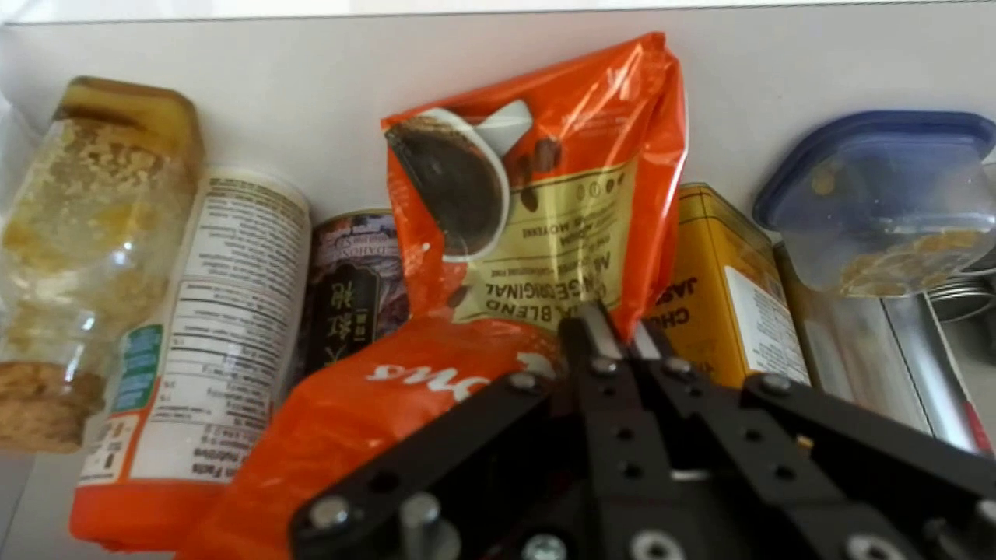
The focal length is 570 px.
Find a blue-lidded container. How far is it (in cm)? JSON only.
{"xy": [876, 201], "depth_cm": 20.8}
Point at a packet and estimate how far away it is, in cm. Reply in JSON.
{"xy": [538, 216], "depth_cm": 16.9}
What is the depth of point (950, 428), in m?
0.24
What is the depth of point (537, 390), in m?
0.12
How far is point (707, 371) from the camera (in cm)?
21.1
